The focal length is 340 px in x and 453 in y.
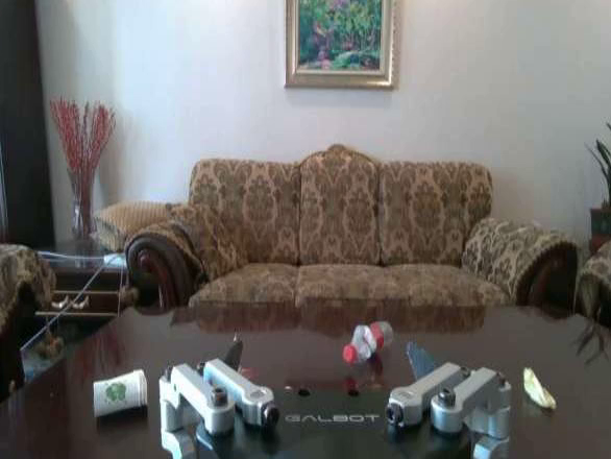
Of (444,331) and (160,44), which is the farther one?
(160,44)

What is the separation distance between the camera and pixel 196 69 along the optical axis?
2540mm

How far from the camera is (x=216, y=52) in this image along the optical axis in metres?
2.532

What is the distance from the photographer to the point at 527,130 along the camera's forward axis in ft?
8.423

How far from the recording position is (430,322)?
116.5 centimetres

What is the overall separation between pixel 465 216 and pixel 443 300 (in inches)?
30.16

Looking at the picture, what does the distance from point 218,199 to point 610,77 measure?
2.946 m

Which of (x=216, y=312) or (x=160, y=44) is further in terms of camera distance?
(x=160, y=44)

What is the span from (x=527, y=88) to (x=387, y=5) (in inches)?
45.13

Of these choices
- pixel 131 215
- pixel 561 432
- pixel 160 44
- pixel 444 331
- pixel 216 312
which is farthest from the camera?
pixel 160 44

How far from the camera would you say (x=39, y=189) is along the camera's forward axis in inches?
96.73

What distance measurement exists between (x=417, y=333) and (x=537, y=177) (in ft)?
7.016

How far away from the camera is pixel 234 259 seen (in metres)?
2.043

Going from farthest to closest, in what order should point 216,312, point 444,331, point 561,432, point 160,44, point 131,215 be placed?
point 160,44
point 131,215
point 216,312
point 444,331
point 561,432

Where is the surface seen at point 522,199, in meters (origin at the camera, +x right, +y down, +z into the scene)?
(1.663, -0.169, 2.595)

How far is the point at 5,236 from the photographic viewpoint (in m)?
2.198

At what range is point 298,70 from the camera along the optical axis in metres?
2.545

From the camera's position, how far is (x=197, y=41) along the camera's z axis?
2.523 metres

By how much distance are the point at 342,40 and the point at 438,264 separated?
138.7 centimetres

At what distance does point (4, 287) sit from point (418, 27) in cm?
264.7

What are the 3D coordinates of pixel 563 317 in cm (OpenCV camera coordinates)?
(94.4, 24.2, 123.2)

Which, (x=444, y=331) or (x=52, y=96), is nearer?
(x=444, y=331)

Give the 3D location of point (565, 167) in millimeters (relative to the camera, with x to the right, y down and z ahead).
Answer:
(1976, -352, 2579)
